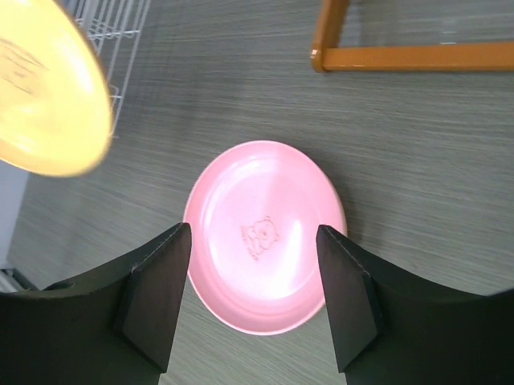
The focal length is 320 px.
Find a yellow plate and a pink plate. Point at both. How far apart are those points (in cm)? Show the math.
Yellow plate: at (56, 118), depth ≈ 30.3 cm
Pink plate: at (259, 202), depth ≈ 34.9 cm
Difference in the image plane ≈ 21.5 cm
Depth difference = 34.9 − 30.3 = 4.6 cm
Straight-line distance = √(difference in the image plane² + depth difference²) = √(21.5² + 4.6²) = 22.0 cm
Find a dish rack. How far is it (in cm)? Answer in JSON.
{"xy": [111, 23], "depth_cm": 58.2}
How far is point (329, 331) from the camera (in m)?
0.306
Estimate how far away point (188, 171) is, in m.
0.435
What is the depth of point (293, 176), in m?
0.326
